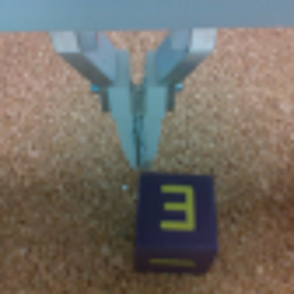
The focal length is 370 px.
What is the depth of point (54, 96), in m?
0.239
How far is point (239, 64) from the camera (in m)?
0.259
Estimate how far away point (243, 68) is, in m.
0.257
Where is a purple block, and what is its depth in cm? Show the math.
Location: (176, 225)
Opposite edges: (138, 222), (215, 222)
Size in the image = 215 - 138 = 77 px
True size: about 3.2 cm
Depth = focal length * true size / size in the image = 370 * 3.2 / 77 = 15.4 cm
